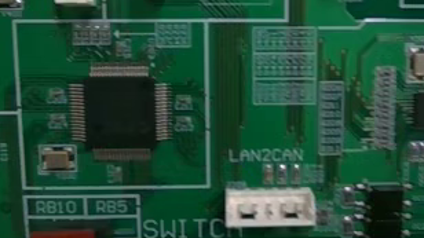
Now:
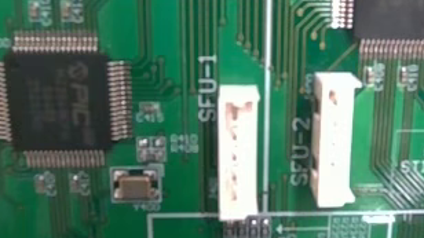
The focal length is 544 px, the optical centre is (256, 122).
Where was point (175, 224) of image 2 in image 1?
[34, 29]
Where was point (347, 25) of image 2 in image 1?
out of view
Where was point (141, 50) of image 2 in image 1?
out of view
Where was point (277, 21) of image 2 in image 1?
out of view
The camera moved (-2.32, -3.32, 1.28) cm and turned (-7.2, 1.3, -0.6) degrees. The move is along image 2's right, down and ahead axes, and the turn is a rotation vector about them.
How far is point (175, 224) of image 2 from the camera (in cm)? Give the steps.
In image 1: (34, 29)
Lens distortion: small
With the camera's turn undone = (34, 29) rotated by (7.2, -1.3, 0.6) degrees = (14, -47)
Disparity in y = -47 - 224 = -271 px
Pixels from centre = -47 - 122 = -169 px
Depth = (focal length · move down - pixels from centre · move ahead) / disparity = (544 · (-3.32) - (-169) · 1.28) / (-271) = (-1806.08 - (-216.32)) / (-271) = -1589.76 / (-271) = 5.9 cm
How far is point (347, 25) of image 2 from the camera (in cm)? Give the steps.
In image 1: out of view, so can't triangulate
Depth by eye ≈ 5.3 cm
